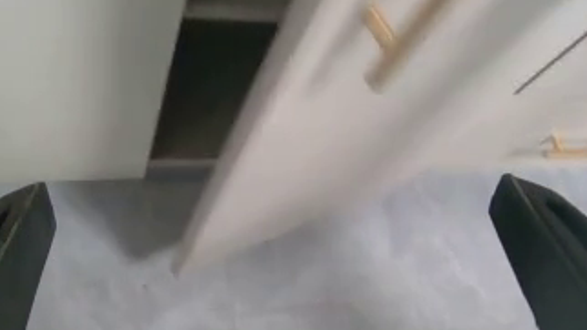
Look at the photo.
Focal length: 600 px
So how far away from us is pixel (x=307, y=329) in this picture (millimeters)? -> 838 mm
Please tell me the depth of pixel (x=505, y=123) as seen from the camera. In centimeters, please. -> 79.3 cm
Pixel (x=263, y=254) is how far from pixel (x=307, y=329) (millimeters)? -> 126 mm
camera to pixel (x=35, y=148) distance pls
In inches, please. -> 23.5 in
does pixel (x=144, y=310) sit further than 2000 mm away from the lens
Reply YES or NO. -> NO
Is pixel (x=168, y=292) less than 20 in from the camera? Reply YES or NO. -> NO
